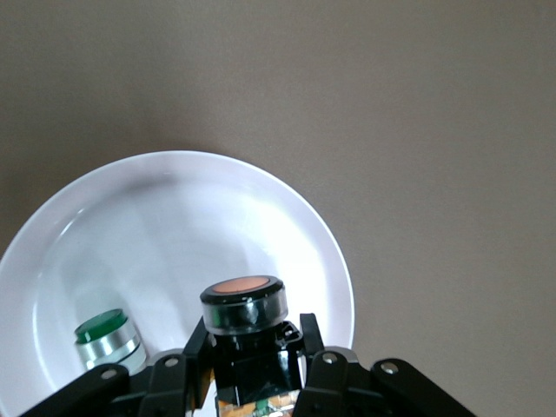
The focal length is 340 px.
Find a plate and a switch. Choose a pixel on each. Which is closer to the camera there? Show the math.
Plate: pixel (199, 226), depth ≈ 18.2 cm
Switch: pixel (244, 304), depth ≈ 12.4 cm
Compare the depths: 12.4 < 18.2
Closer to the camera: switch
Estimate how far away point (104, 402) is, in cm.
9.9
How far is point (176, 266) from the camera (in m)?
0.181
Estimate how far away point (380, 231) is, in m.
0.210
